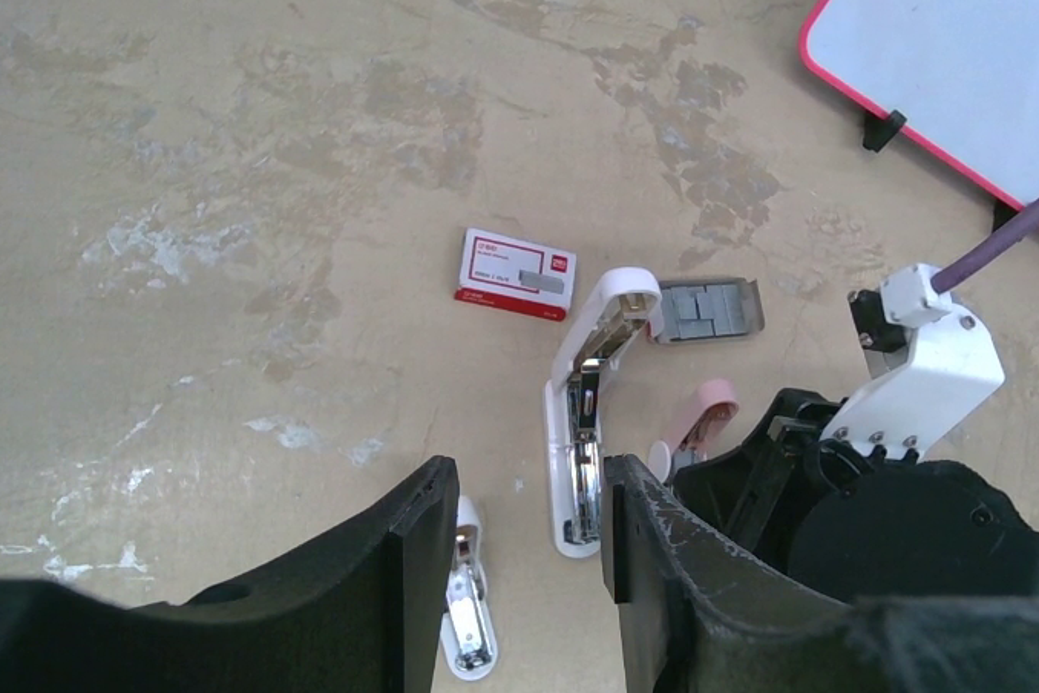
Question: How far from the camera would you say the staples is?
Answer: 43.7 cm

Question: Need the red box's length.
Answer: 6.8 cm

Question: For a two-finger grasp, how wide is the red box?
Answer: 4.2 cm

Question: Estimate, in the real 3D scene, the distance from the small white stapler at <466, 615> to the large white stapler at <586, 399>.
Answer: 12.9 cm

